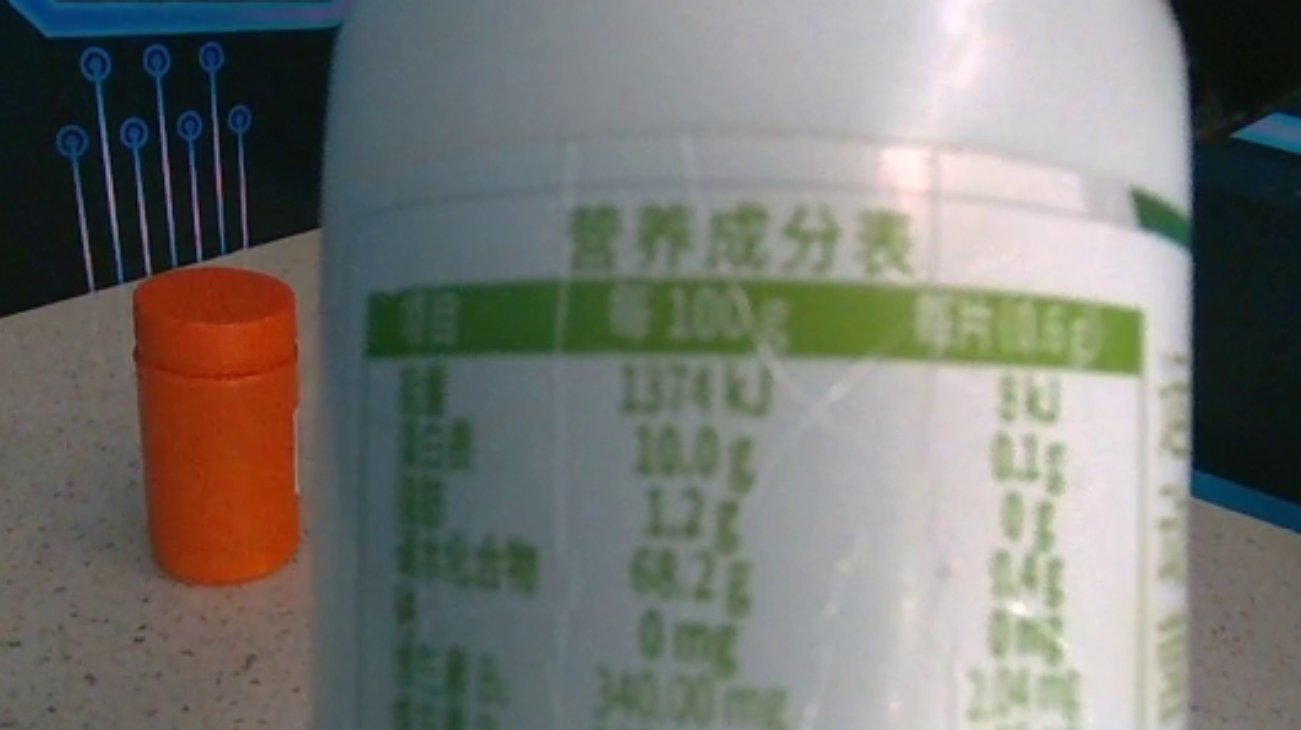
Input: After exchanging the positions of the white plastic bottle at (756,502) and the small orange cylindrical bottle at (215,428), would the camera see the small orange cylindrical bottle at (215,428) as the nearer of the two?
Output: Yes
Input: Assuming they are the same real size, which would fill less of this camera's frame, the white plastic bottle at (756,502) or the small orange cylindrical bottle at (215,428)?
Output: The small orange cylindrical bottle
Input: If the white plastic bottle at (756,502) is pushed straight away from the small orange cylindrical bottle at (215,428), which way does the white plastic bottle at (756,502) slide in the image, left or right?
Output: Right
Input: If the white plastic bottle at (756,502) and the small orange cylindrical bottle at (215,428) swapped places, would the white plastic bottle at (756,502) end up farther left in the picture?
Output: Yes
